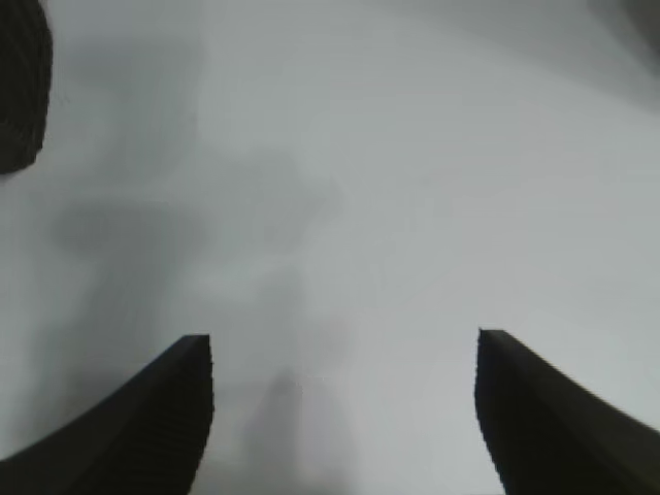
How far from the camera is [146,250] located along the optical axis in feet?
1.074

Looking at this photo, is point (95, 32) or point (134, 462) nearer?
point (134, 462)

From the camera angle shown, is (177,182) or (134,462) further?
(177,182)

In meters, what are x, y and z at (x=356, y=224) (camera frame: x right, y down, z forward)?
(0.014, -0.007, 0.329)

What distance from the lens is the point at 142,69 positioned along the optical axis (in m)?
0.382

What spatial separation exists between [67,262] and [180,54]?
0.549 feet

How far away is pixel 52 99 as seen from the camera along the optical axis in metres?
0.377

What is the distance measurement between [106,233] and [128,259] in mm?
24

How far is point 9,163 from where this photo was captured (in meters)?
0.343

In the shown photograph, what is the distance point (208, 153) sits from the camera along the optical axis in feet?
1.158

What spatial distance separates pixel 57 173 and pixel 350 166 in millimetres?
193

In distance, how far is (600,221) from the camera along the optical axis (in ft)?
1.065

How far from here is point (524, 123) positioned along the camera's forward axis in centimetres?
35.4

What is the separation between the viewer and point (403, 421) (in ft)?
0.929

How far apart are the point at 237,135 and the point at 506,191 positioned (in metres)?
0.180

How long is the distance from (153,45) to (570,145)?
0.984 ft

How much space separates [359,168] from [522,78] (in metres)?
0.133

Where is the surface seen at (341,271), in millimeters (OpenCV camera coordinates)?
(5, 21, 317)

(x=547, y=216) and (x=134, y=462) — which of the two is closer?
(x=134, y=462)

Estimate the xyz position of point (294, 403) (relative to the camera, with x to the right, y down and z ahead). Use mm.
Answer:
(-21, 91, 289)

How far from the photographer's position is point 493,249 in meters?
0.320
